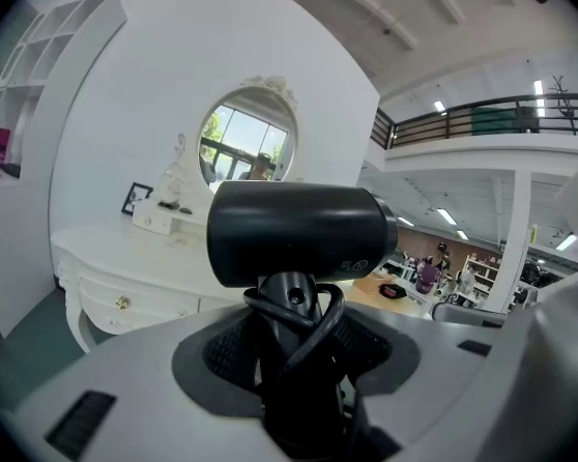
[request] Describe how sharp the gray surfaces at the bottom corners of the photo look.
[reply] blurry, out of focus
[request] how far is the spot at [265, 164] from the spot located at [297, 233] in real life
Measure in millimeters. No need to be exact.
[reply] Approximately 743 mm.
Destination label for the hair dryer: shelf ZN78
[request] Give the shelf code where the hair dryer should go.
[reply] ZN78
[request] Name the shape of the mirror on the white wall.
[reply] round
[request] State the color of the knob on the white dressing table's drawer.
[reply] gold
